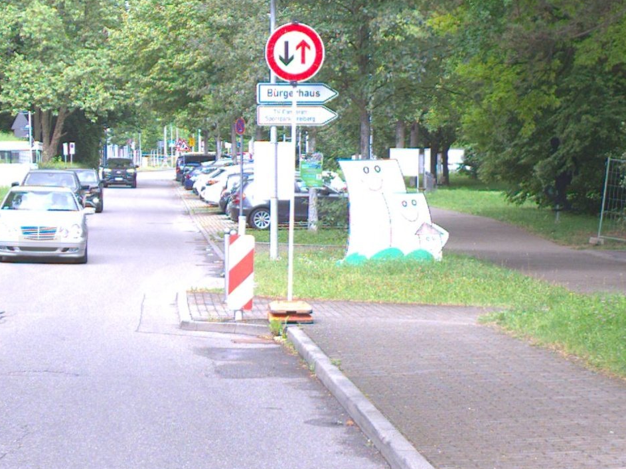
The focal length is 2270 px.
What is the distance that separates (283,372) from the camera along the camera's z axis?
18.5 metres

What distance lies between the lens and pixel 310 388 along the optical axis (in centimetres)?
1718

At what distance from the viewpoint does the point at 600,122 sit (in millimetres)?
60901

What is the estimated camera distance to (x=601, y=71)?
61.2m

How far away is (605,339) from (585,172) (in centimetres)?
4319

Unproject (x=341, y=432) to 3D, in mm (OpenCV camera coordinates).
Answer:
(178, 1225, 14142)

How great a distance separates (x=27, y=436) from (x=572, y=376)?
456 cm

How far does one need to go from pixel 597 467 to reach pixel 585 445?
3.03ft

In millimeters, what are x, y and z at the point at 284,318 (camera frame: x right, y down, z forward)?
(-310, 893, 24495)

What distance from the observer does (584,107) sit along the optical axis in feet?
201

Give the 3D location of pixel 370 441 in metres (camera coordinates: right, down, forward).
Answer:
(0.34, 1.23, 13.60)

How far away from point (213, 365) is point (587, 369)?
3523 mm

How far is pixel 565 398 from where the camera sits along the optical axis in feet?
48.9

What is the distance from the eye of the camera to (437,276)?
33.2 metres

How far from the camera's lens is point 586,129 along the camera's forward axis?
60.6 metres

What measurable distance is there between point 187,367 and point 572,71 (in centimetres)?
4027

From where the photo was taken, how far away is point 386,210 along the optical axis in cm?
3639
